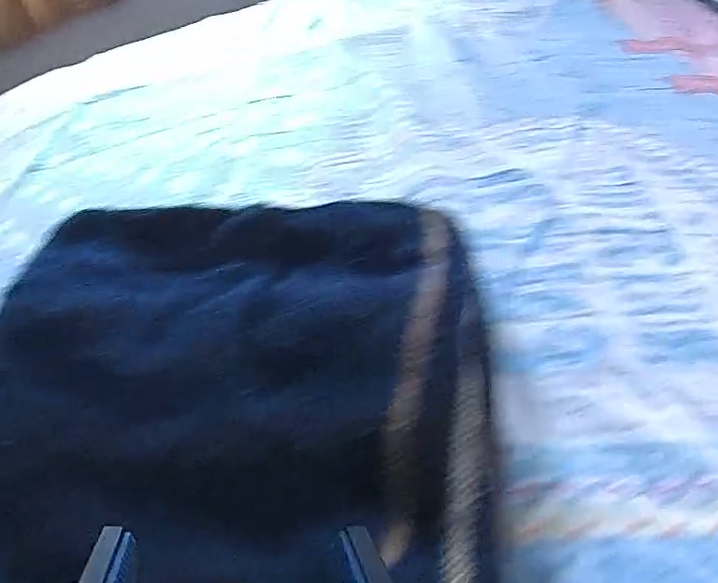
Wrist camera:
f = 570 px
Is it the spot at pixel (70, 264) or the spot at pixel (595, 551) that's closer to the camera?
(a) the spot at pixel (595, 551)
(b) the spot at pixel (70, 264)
a
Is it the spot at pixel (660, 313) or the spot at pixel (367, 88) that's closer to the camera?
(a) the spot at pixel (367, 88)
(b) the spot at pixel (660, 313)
b
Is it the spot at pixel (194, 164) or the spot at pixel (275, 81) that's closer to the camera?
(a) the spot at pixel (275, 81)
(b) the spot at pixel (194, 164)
b
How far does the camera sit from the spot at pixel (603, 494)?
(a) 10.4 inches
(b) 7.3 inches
b
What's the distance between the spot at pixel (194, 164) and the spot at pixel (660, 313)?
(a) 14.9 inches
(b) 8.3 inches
a
